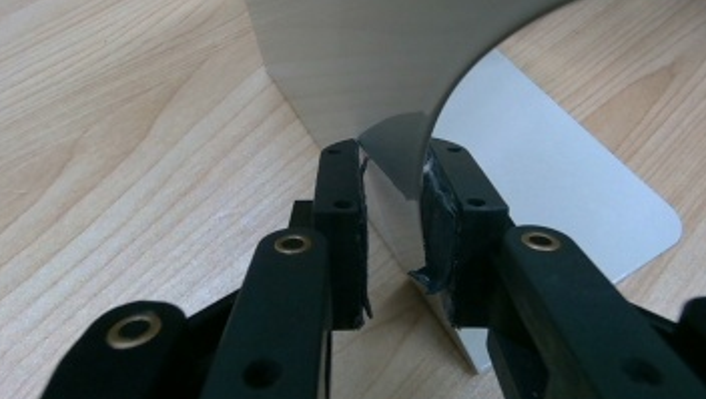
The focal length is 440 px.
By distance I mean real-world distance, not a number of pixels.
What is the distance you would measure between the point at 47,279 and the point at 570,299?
14.6cm

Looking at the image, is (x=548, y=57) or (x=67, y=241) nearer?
(x=67, y=241)

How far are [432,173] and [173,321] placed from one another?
0.06 m

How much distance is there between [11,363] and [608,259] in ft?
0.57

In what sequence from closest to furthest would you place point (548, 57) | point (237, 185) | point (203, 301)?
point (203, 301) < point (237, 185) < point (548, 57)

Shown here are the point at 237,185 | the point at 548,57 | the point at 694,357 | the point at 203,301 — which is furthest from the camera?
the point at 548,57

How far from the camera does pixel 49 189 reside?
15.3 centimetres

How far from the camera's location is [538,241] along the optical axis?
0.08 metres

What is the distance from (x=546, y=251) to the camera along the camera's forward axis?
7.2 cm

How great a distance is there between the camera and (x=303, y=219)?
0.09 meters

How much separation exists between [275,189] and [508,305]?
3.60 inches

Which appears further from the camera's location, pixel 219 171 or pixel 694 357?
pixel 219 171

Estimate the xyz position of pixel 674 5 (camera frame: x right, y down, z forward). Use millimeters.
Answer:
(143, -86, 187)

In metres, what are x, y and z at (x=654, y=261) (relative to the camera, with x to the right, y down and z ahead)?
(0.090, 0.018, 0.127)

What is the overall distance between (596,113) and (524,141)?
0.03 meters

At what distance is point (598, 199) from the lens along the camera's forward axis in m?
0.14

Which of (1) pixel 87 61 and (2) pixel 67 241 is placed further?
(1) pixel 87 61

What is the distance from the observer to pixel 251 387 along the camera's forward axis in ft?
0.17

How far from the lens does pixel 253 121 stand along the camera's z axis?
0.16 meters

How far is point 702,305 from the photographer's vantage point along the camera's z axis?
0.201ft

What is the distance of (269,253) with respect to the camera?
7.3 centimetres

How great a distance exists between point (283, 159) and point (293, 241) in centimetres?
8.1

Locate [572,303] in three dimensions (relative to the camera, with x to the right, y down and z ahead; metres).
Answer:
(0.031, 0.015, 0.060)
